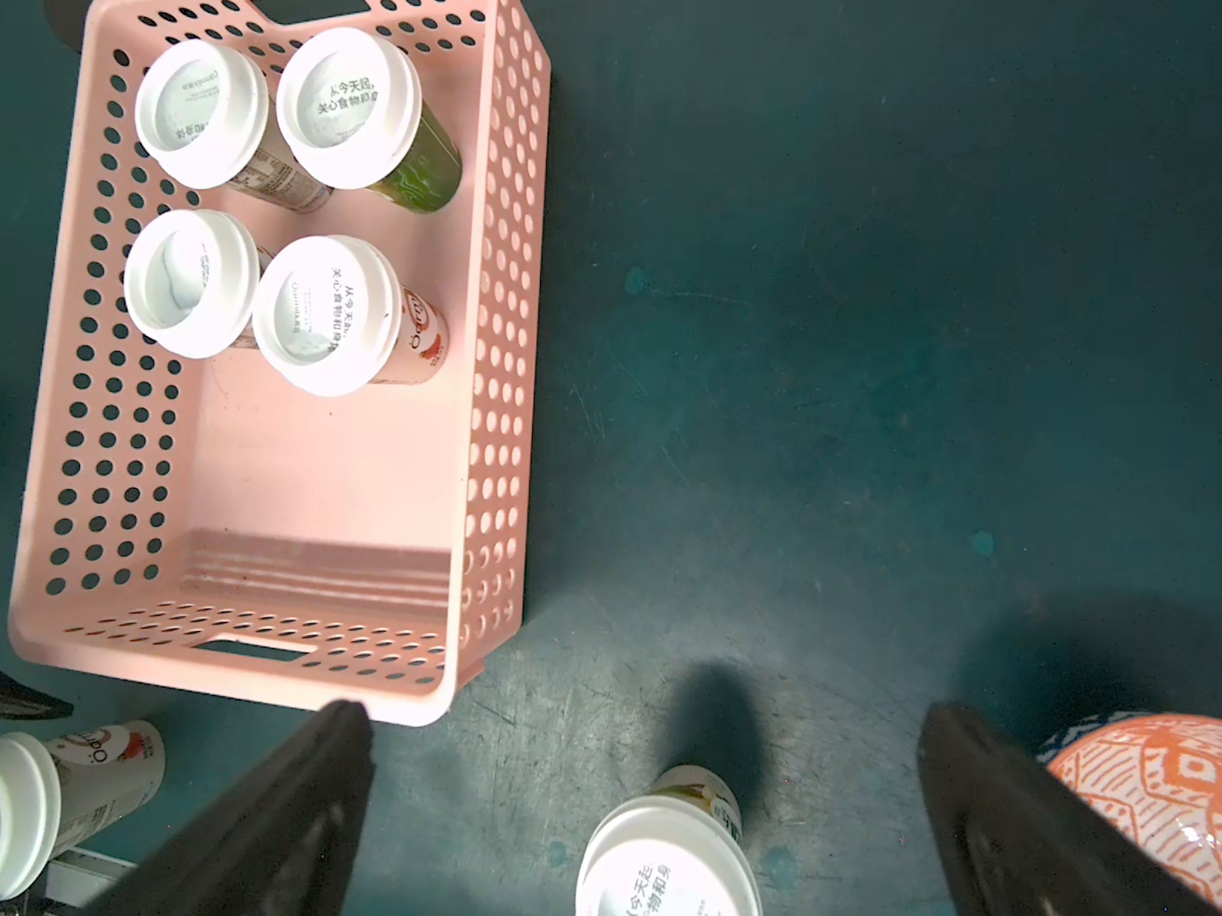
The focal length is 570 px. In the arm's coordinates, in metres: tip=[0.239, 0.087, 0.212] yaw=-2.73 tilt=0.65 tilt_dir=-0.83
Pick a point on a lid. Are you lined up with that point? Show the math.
Lid: at (348, 89)
Where the gripper would land if lowered straight down: (731, 584)
Error right in the image ≈ -0.184 m
Error up in the image ≈ 0.231 m
Image right, in the arm's axes = (cos(yaw), sin(yaw)) = (cos(-2.73), sin(-2.73)) = (-0.916, -0.400)
Image up, in the arm's axes = (-sin(yaw), cos(yaw)) = (0.400, -0.916)
Move = error right * image right + error up * image up = -0.184 * (-0.916, -0.400) + 0.231 * (0.400, -0.916) = (0.261, -0.138) m
Target = tip + move = (0.239, 0.087) + (0.261, -0.138) = (0.500, -0.051) m
Length of the move = sqrt(0.261^2 + (-0.138)^2) = 0.295 m
Lined up (within 0.02 m)? 0.295 >= 0.02, so no
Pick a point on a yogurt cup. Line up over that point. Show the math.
Yogurt cup: at (665, 876)
Where the gripper would land if lowered straight down: (731, 584)
Error right in the image ≈ -0.019 m
Error up in the image ≈ -0.089 m
Image right, in the arm's axes = (cos(yaw), sin(yaw)) = (cos(-2.73), sin(-2.73)) = (-0.916, -0.400)
Image up, in the arm's axes = (-sin(yaw), cos(yaw)) = (0.400, -0.916)
Move = error right * image right + error up * image up = -0.019 * (-0.916, -0.400) + (-0.089) * (0.400, -0.916) = (-0.018, 0.089) m
Target = tip + move = (0.239, 0.087) + (-0.018, 0.089) = (0.221, 0.176) m
Length of the move = sqrt((-0.018)^2 + 0.089^2) = 0.091 m
Lined up already (within 0.02 m)? 0.091 >= 0.02, so no
